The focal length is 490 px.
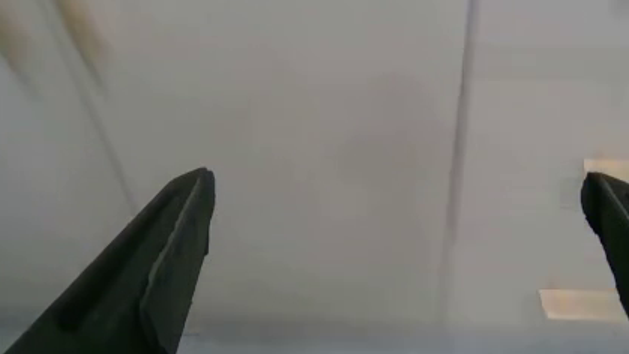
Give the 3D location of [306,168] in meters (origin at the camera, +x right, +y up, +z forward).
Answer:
(-0.006, 0.009, 0.555)

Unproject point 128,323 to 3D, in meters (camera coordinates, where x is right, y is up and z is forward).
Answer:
(-0.032, -0.025, 0.088)

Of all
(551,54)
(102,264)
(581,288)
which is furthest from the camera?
(581,288)

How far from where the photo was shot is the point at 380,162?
534 mm

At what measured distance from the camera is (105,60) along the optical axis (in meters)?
0.504

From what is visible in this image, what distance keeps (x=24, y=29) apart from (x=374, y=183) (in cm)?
37.1

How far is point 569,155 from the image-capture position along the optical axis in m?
0.490

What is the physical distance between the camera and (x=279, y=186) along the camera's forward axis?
1.899ft

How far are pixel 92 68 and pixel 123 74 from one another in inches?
1.21

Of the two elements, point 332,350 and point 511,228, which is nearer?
point 511,228

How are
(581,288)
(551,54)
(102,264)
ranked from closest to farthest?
(102,264), (551,54), (581,288)

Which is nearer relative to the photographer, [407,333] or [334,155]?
[334,155]

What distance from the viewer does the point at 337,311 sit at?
0.735 m

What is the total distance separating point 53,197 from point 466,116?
20.13 inches

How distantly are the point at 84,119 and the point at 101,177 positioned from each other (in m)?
0.085

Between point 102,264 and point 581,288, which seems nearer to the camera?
point 102,264

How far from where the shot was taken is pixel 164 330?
0.325 feet

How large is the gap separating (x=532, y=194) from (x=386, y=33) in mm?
250

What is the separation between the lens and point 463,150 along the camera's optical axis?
0.507 m

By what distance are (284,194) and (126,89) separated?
0.199 m

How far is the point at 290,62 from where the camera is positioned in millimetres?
472

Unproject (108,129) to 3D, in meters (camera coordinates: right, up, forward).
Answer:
(-0.218, 0.051, 0.560)

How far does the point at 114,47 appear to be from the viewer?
0.492 metres
